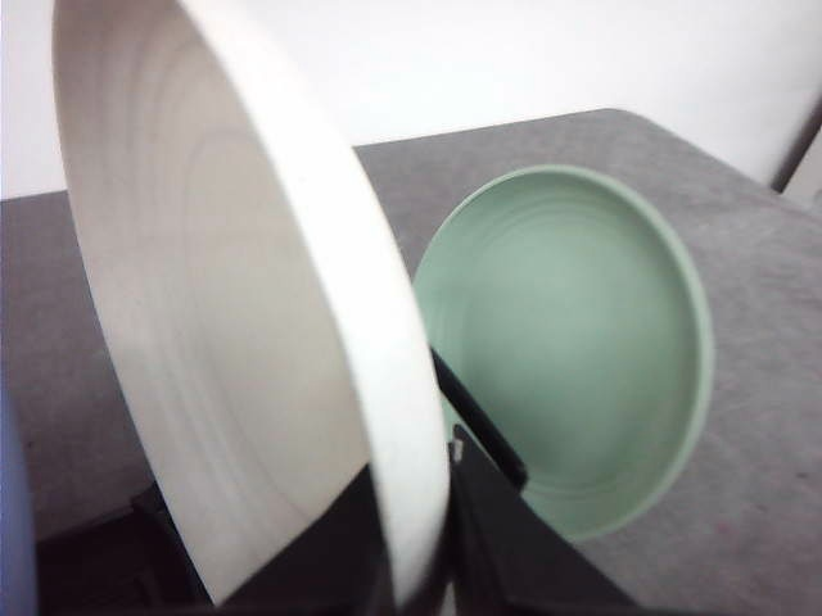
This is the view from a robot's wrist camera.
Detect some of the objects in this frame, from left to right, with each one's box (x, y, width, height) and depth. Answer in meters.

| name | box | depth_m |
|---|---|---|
| blue object | [0, 389, 37, 227] | 0.154 |
| light green bowl | [415, 166, 298, 374] | 0.330 |

